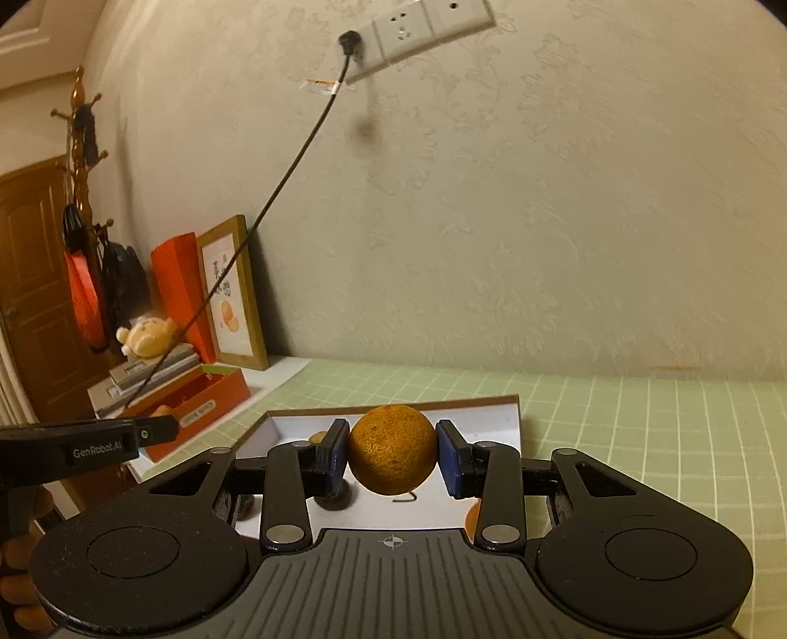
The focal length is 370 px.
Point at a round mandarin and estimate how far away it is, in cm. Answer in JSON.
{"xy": [392, 450], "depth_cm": 11.8}
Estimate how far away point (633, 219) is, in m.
0.35
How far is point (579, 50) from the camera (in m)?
0.29
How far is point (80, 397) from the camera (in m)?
1.71
